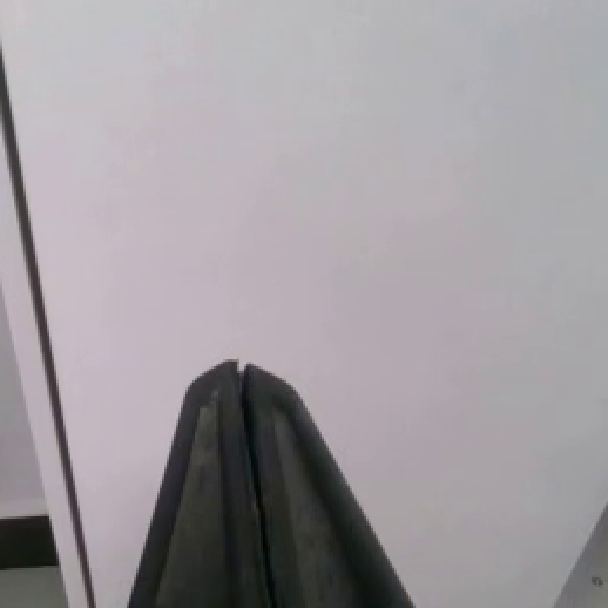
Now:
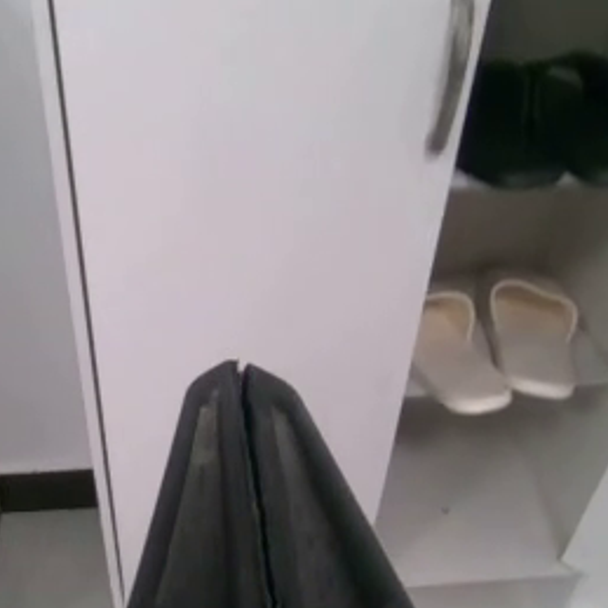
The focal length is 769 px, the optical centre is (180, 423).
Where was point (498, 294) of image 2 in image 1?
out of view
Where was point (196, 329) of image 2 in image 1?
[259, 305]
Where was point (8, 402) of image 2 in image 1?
out of view
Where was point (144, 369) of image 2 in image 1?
[151, 388]
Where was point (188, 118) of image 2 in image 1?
out of view
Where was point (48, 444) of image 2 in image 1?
[6, 482]
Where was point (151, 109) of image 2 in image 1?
out of view
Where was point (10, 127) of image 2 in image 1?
out of view
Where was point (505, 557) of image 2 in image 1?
out of view
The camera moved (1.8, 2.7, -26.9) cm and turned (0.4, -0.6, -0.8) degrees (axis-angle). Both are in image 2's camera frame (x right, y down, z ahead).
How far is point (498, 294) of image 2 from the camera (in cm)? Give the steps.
Match in image 1: out of view, so can't triangulate
Depth by eye ~ 68.5 cm
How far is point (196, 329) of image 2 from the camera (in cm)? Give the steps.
Match in image 1: (259, 305)
Lens distortion: small
Corrected for the turn = (259, 305) rotated by (-0.4, 0.6, 0.8) degrees = (269, 312)
Shift in x = 269 - 196 = 73 px
Pixels from centre = 269 - 180 = 89 px
Depth = (focal length * move right - pixels from centre * move ahead) / shift = (769 * 1.8 - 89 * (-26.9)) / 73 = (1384.2 - (-2394.1)) / 73 = 3778.3 / 73 = 51.8 cm
